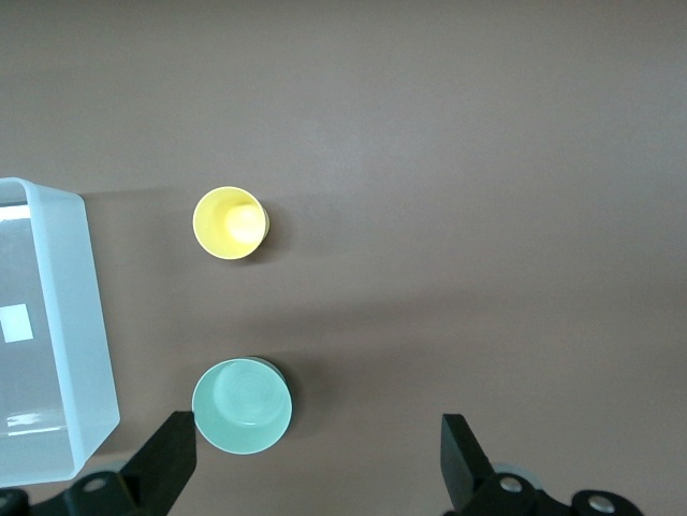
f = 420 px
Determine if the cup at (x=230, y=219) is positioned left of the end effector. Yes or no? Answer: yes
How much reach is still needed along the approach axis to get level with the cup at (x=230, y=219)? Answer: Close to 363 mm.
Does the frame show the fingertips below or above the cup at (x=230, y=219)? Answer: The fingertips appear below the cup at (x=230, y=219) in the frame.
